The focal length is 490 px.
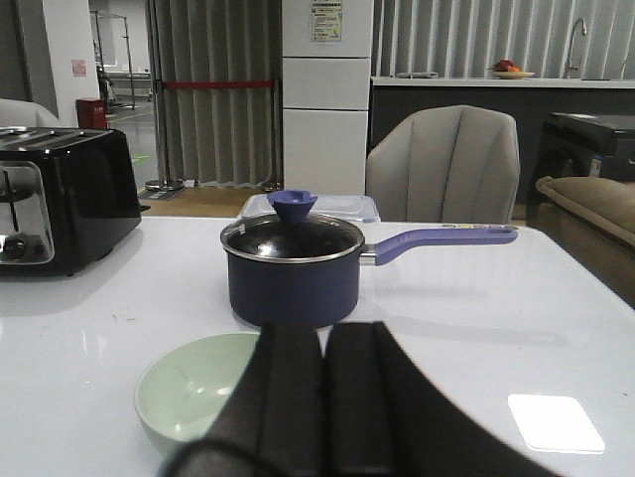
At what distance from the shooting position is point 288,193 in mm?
591

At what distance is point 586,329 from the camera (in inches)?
22.15

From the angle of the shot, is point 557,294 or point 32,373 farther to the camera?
point 557,294

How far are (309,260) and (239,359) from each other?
12.8 centimetres

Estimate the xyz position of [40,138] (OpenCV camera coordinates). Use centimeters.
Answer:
(-40.0, -12.9, 72.0)

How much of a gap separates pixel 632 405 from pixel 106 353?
1.647ft

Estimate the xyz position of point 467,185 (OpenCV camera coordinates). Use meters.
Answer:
(0.491, -0.133, 1.565)

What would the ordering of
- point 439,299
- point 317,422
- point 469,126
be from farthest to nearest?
point 469,126 > point 439,299 > point 317,422

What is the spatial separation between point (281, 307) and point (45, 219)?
0.344 meters

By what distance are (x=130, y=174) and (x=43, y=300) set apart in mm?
279

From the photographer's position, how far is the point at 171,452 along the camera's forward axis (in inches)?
13.49

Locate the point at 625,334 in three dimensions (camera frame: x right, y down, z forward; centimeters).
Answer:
(35.0, 12.0, 55.4)

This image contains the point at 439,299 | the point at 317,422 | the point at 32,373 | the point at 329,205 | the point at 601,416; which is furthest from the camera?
the point at 329,205

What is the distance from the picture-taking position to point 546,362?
50.0cm

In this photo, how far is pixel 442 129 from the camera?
1.611 m

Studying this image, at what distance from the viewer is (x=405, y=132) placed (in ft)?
5.352

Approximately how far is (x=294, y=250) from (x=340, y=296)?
7.6 cm

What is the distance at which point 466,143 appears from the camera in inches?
61.62

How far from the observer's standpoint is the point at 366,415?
85mm

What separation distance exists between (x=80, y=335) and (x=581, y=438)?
494mm

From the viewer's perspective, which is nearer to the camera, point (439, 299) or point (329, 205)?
point (439, 299)

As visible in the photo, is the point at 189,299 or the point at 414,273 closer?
the point at 189,299

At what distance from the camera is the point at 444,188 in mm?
1634
